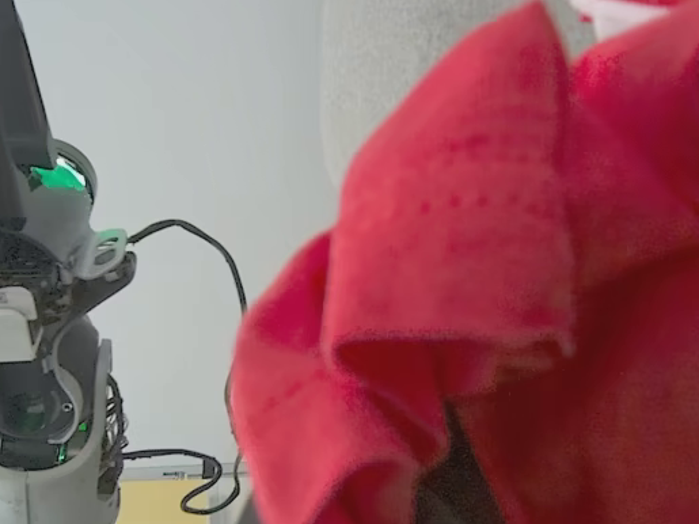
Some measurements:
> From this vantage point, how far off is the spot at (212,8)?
~72.5 cm
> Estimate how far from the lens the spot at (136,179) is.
~72.5 cm
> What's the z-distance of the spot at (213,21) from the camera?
~72.7 cm
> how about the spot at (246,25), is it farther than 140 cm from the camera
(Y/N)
N
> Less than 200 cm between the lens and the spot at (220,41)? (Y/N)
Y
